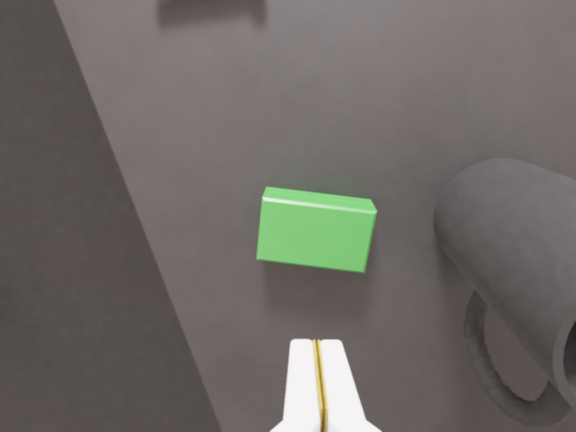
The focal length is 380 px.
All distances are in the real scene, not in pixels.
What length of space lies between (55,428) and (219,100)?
1878 millimetres

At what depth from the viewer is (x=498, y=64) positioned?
0.19m

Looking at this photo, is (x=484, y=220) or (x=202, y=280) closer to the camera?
(x=484, y=220)

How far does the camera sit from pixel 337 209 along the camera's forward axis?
196mm

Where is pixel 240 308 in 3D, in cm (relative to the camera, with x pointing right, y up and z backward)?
(-3.1, -6.1, -24.6)

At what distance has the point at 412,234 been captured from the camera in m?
0.22

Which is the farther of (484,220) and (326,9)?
(326,9)

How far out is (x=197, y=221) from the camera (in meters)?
0.23

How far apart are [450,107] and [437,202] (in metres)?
0.05

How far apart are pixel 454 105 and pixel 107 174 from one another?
1175mm

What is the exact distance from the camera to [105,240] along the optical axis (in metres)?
1.25

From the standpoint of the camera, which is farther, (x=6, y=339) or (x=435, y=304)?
(x=6, y=339)

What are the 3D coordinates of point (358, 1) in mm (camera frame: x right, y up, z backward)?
(35, 106, -185)

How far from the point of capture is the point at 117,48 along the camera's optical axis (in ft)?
0.65

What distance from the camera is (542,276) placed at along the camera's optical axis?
0.399 ft

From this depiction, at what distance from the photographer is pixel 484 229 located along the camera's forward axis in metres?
0.16

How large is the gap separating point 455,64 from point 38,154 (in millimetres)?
1303
